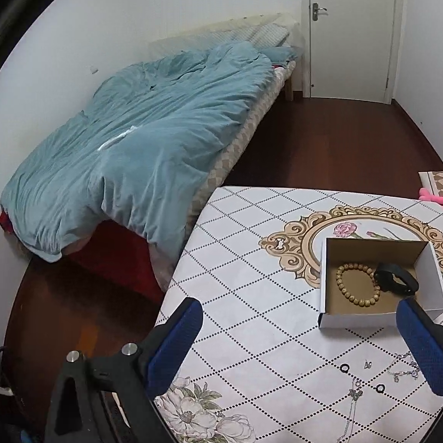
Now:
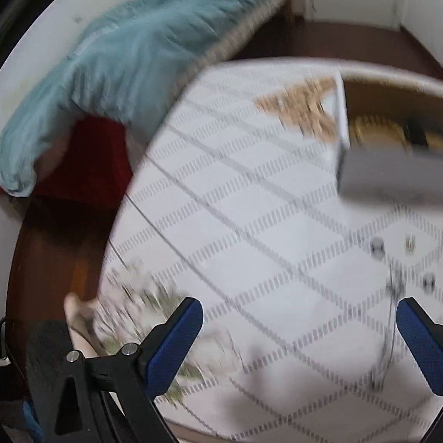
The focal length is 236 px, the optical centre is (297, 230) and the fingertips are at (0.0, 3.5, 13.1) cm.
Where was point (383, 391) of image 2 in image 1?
out of view
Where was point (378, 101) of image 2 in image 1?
[354, 253]
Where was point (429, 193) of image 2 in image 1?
[388, 326]
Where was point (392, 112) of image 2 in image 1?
[366, 259]
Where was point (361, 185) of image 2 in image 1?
[335, 328]
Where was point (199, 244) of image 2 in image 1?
[221, 358]
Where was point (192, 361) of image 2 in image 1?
[220, 433]
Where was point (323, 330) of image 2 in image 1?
[307, 418]
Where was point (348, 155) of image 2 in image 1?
[324, 315]
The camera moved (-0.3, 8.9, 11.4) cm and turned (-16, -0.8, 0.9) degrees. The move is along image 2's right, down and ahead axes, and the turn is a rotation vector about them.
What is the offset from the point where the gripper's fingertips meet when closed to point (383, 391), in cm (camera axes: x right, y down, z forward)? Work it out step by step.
Same point in image 1: out of view, so can't triangulate
Depth: about 16.0 cm
Right of the camera: about 7.4 cm
Down from the camera: about 14.0 cm
Offset = (right, down, depth) - fingertips = (7.4, 14.0, 16.0) - (0.0, 3.5, 13.1) = (7.4, 10.5, 2.9) cm
Between the fingers? no
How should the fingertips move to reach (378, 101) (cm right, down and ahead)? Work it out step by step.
Same point in image 1: (354, 253)
Lens distortion: too large to triangulate
Depth: about 24.9 cm
Right of the camera: about 10.0 cm
Down from the camera: about -16.0 cm
Offset = (right, down, depth) - fingertips = (10.0, -16.0, 24.9) - (0.0, 3.5, 13.1) = (10.0, -19.5, 11.8) cm
Between the fingers? no
